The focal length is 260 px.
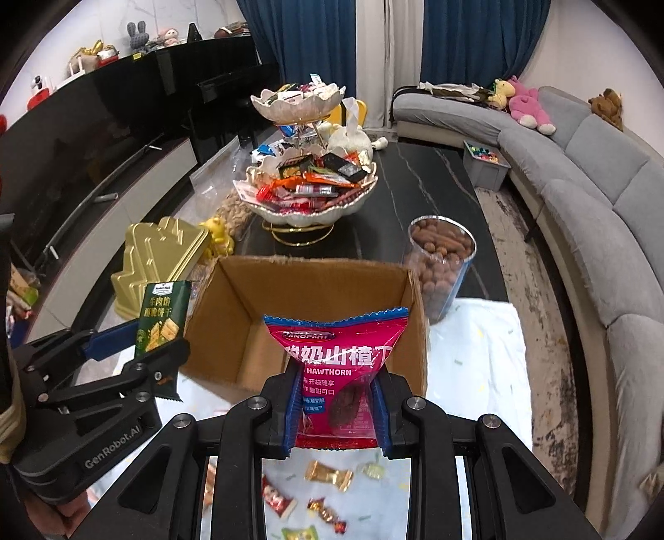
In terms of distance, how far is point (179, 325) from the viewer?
0.479ft

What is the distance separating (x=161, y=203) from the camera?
1.204m

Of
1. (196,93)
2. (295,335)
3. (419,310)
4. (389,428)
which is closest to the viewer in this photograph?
(389,428)

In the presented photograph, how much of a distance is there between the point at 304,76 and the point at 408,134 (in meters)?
1.199

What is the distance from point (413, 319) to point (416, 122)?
1.691 metres

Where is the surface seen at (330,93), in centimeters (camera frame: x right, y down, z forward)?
(-1.1, -36.9, 39.0)

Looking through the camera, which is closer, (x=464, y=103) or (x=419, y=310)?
(x=419, y=310)

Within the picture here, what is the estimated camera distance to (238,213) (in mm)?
563

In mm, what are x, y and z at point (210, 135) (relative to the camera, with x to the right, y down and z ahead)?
(-879, -1053, 1404)

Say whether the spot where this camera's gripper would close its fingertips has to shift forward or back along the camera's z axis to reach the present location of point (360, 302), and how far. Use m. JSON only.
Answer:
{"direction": "forward", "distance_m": 0.193}

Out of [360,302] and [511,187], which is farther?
[511,187]

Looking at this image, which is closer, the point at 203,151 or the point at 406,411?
the point at 406,411

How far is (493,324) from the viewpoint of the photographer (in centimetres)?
37.2

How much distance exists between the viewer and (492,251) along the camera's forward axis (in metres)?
0.490

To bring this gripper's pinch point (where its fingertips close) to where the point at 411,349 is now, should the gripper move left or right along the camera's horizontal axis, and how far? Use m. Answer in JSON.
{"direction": "right", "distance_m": 0.077}

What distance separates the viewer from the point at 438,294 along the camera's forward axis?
33.2 centimetres

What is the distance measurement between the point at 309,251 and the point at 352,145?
0.349 meters

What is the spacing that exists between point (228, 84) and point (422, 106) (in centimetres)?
133.2

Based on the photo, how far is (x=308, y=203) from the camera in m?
0.454

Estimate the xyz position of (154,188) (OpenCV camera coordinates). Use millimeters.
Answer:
(-1028, -552, 1101)

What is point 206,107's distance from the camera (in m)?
1.222

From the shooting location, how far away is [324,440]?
0.329ft

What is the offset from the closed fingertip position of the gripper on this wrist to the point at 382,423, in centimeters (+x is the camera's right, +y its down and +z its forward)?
(1.3, 0.7, -5.7)

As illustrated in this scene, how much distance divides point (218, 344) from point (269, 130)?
2.202 meters

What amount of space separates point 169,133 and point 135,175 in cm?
51.3

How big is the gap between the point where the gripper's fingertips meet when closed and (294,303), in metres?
0.221

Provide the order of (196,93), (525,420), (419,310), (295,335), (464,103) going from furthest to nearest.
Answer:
(464,103) → (196,93) → (525,420) → (419,310) → (295,335)
